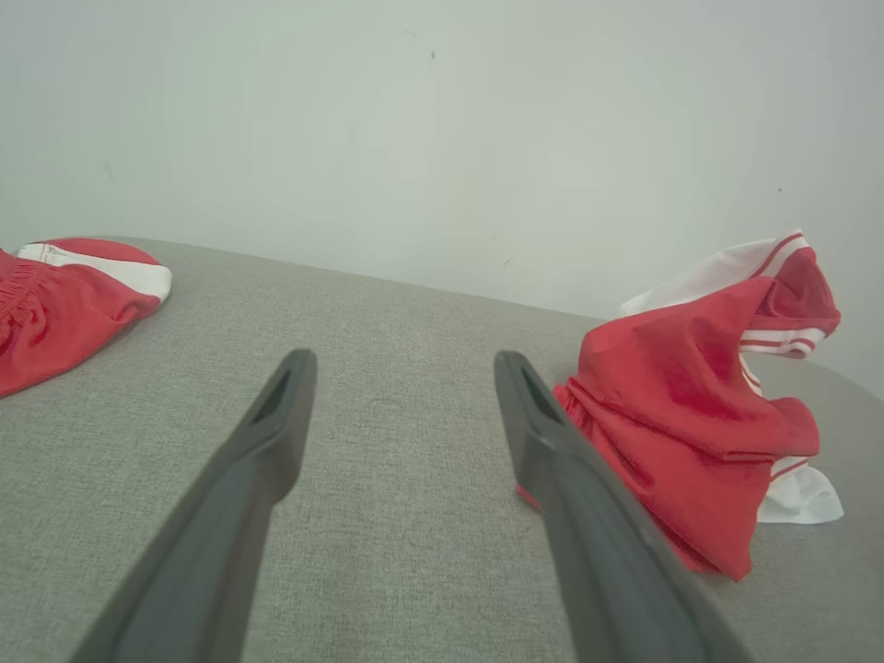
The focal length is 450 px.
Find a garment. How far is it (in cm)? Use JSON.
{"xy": [660, 399], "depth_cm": 28.2}
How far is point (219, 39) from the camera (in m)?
0.544
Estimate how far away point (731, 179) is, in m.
0.653
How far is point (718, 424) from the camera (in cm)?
26.1
